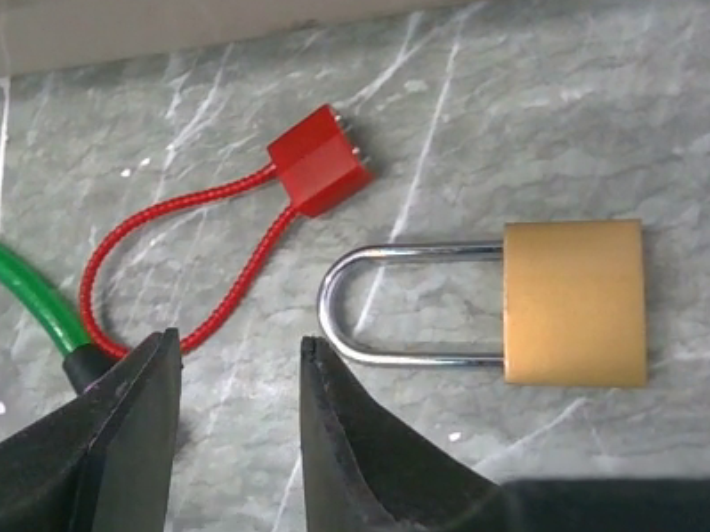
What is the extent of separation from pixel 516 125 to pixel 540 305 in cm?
7.2

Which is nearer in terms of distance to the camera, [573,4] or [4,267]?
[573,4]

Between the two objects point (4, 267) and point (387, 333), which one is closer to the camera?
point (387, 333)

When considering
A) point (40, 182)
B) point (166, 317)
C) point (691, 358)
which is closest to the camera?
point (691, 358)

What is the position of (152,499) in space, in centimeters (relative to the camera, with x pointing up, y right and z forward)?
(-3.5, -3.1, 11.4)

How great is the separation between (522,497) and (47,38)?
31.6 cm

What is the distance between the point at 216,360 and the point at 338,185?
8.8 cm

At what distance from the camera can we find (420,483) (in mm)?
79

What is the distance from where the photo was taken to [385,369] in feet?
0.978

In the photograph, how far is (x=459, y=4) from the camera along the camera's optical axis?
30.8cm

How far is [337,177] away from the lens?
0.294 m

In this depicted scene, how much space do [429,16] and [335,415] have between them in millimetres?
248

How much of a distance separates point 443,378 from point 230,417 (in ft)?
0.284

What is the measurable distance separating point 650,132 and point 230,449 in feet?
0.649

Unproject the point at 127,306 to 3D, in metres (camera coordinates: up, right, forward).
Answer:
(-0.018, -0.099, 0.327)

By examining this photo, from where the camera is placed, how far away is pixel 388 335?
0.983 ft

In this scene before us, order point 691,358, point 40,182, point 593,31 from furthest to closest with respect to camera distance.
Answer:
point 40,182, point 593,31, point 691,358

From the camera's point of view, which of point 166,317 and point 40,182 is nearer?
point 166,317

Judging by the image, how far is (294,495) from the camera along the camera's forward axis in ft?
0.979

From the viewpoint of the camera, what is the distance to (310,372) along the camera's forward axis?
12.3 cm

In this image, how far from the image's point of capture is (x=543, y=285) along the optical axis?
274 mm

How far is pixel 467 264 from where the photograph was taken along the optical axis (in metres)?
0.297

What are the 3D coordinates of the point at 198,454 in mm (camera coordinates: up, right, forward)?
(-77, -64, 310)
